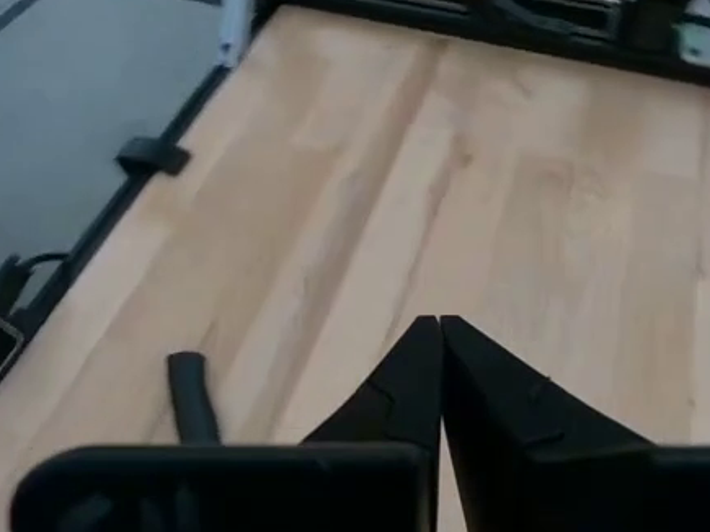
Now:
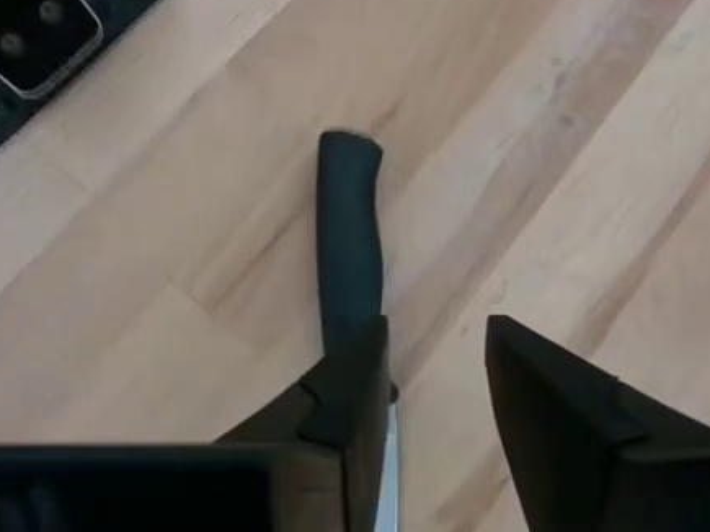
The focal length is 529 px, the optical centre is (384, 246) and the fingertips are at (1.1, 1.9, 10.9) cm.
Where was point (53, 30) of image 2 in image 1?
out of view
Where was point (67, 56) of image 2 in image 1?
[1, 361]
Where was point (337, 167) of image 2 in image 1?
[177, 377]
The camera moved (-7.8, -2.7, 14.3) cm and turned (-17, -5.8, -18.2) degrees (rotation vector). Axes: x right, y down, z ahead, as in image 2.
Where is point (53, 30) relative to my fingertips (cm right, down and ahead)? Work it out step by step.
Same point in image 1: out of view, so can't triangulate
Depth by eye: about 19.5 cm
Right of the camera: about -12.4 cm
Down from the camera: about -8.1 cm
From the fingertips = (right, down, depth) - fingertips = (-12.4, -8.1, 19.5) - (1.1, 1.9, 10.9) = (-13.5, -10.0, 8.6) cm
Between the fingers? no
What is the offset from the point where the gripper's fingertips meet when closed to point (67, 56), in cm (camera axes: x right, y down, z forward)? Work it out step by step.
Same point in image 1: (1, 361)
Lens distortion: small, but the shift is too small to rely on once the turn is undone
Depth by eye: about 20.6 cm
Right of the camera: about -12.5 cm
Down from the camera: about -7.5 cm
From the fingertips = (right, down, depth) - fingertips = (-12.5, -7.5, 20.6) - (1.1, 1.9, 10.9) = (-13.6, -9.4, 9.7) cm
Between the fingers? no
